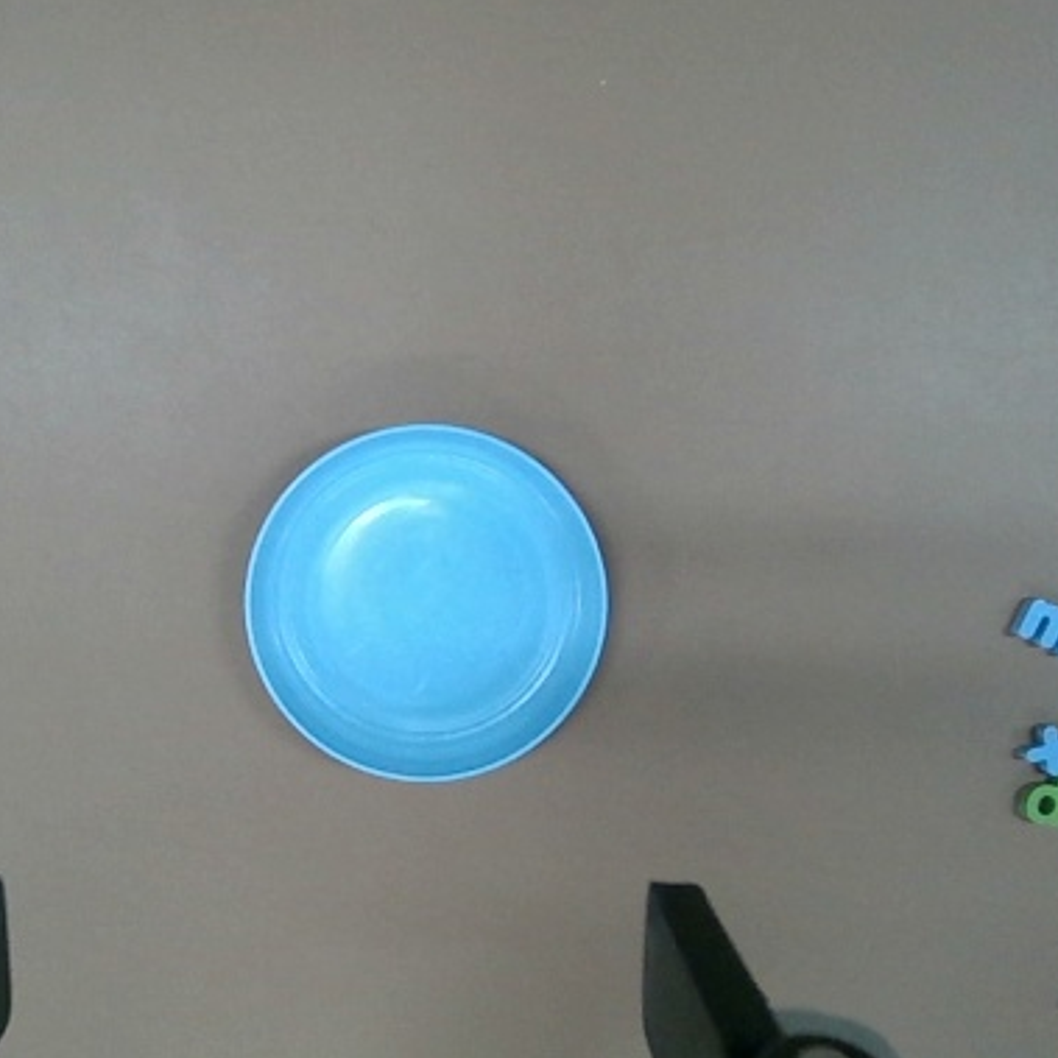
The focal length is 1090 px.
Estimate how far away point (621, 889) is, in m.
0.639
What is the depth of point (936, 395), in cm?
60.8
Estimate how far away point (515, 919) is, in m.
0.642
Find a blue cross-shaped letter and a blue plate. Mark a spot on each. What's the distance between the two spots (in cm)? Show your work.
Blue cross-shaped letter: at (1045, 755), depth ≈ 62.4 cm
Blue plate: at (425, 568), depth ≈ 61.5 cm
Difference across the image ≈ 37.7 cm
Depth difference = 62.4 - 61.5 = 0.9 cm
Straight-line distance = sqrt(difference across the image^2 + depth difference^2) = sqrt(37.7^2 + 0.9^2) = 37.7 cm
